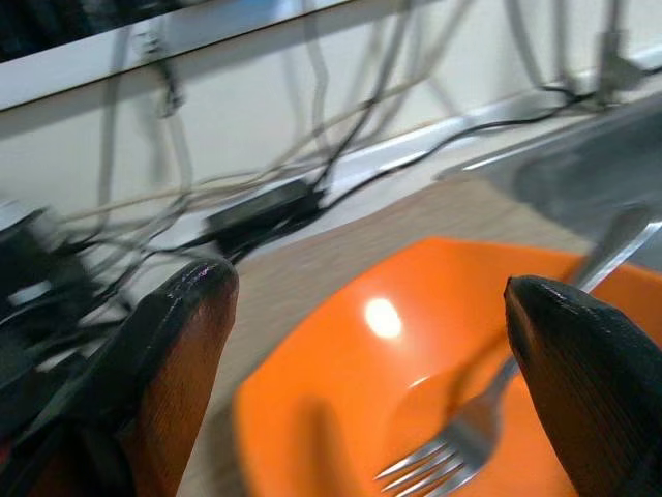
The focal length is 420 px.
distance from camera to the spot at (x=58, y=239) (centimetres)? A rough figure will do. Approx. 43 cm.
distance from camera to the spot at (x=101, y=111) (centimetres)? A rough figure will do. Approx. 44 cm.
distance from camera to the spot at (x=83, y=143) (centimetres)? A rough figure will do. Approx. 45 cm.
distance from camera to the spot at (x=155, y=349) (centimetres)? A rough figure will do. Approx. 6 cm.
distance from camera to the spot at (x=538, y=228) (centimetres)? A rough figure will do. Approx. 35 cm.
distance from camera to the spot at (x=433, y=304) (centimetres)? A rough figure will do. Approx. 25 cm.
